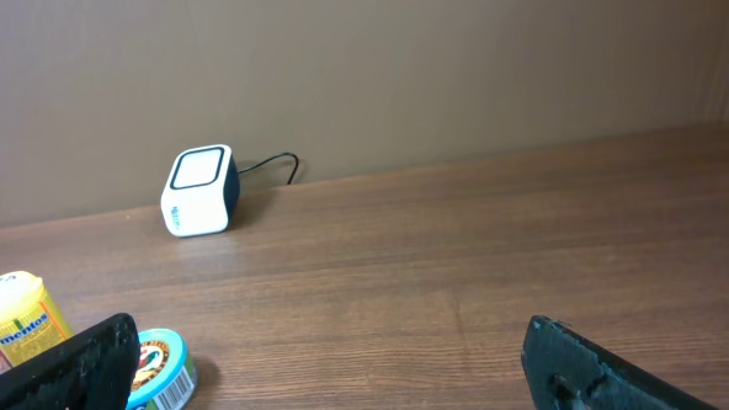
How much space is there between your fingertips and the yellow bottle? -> 34.3cm
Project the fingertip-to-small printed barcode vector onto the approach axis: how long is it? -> 13.4cm
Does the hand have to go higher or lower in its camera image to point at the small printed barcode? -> down
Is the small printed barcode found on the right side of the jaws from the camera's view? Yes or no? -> no
